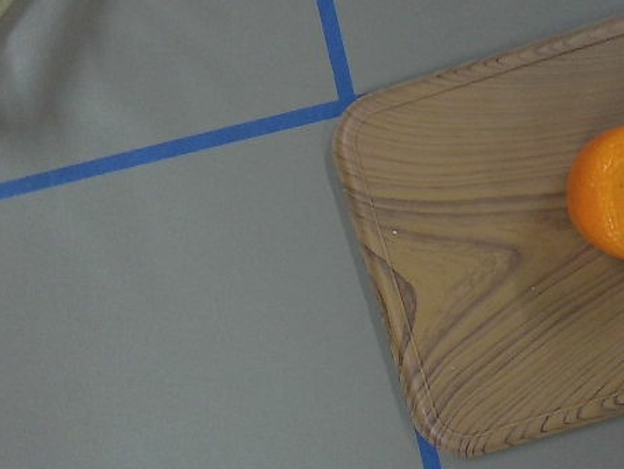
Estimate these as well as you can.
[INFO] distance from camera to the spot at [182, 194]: 40.0 cm
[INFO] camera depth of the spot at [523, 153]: 36.4 cm
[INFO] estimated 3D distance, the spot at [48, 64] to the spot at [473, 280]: 29.7 cm
